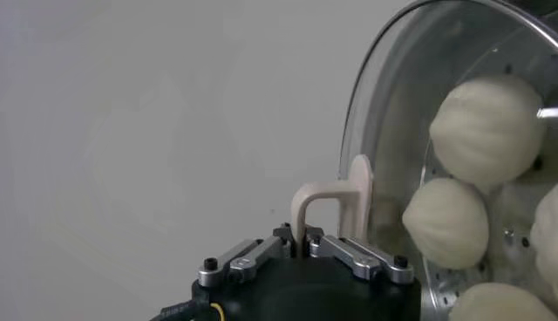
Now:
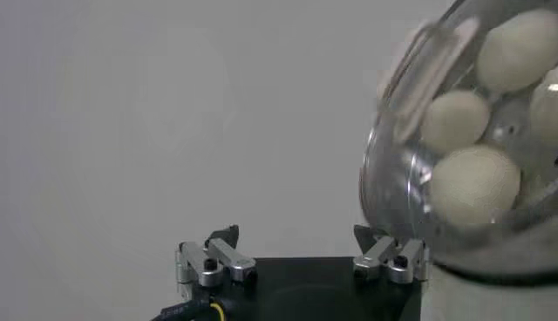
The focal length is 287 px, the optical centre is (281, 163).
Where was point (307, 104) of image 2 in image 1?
[285, 199]
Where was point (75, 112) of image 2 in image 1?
[62, 305]
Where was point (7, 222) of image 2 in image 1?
out of view
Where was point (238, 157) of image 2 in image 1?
hidden
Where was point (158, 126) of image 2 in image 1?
[146, 284]
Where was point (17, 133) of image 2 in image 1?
out of view
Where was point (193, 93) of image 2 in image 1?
[166, 239]
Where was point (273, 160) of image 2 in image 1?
hidden
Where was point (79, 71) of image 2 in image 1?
[51, 263]
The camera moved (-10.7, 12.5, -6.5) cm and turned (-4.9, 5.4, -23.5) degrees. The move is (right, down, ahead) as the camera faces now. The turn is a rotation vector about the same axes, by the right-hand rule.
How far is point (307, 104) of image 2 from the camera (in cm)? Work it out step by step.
Match in image 1: (285, 199)
Lens distortion: small
With the camera's turn undone = (285, 199) rotated by (4.9, -5.4, 23.5) degrees = (249, 168)
Parallax in y = 168 − 104 = 64 px
Pixels from centre = 168 − 163 = 5 px
Depth = (focal length × move down − pixels from centre × move ahead) / parallax = (287 × 12.5 − 5 × (-6.5)) / 64 = (3587.5 − (-32.5)) / 64 = 3620 / 64 = 56.6 cm
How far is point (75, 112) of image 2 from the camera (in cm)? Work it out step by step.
Match in image 1: (62, 305)
Lens distortion: small
With the camera's turn undone = (62, 305) rotated by (4.9, -5.4, 23.5) degrees = (-15, 178)
Parallax in x = -15 − 75 = -90 px
Pixels from centre = -15 − 281 = -296 px
Depth = (focal length × move right − pixels from centre × move ahead) / parallax = (287 × (-10.7) − (-296) × (-6.5)) / (-90) = (-3070.9 − 1924) / (-90) = -4994.9 / (-90) = 55.5 cm
